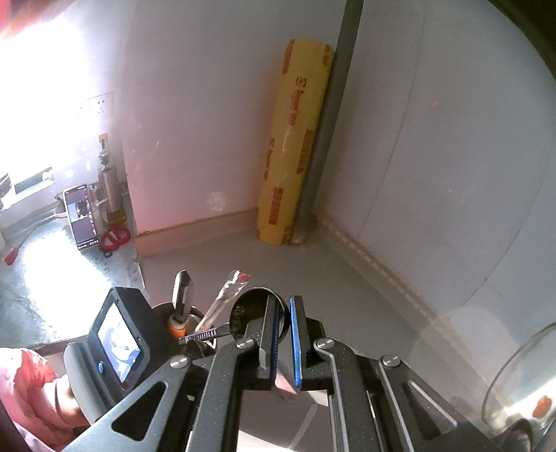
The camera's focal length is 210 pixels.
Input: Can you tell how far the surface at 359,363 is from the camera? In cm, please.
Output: 6.7 cm from the camera.
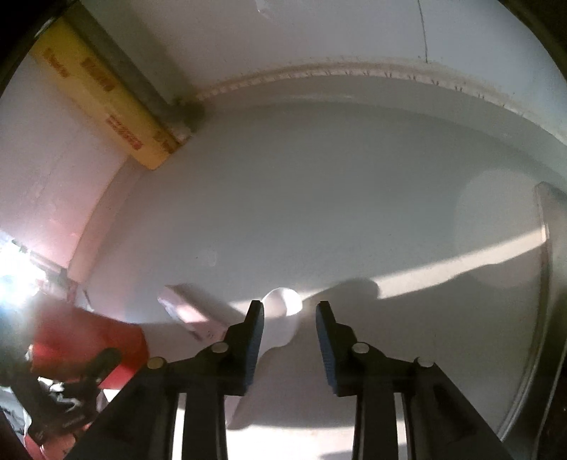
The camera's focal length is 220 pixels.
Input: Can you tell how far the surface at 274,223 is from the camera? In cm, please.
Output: 19.5 cm from the camera.
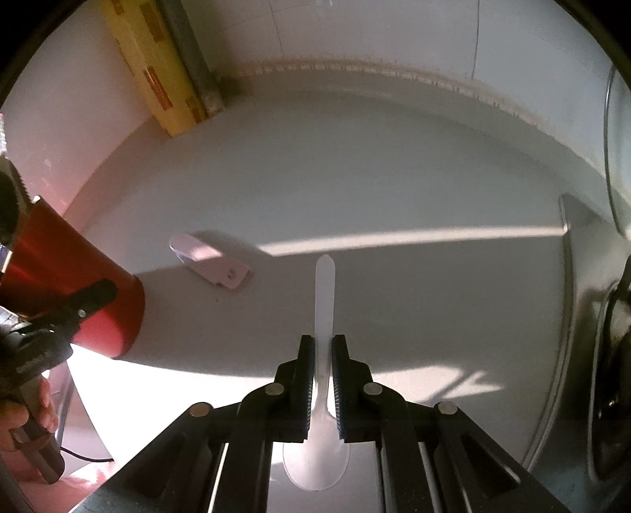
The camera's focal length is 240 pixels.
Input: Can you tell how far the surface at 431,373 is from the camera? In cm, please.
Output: 14.0 cm from the camera.
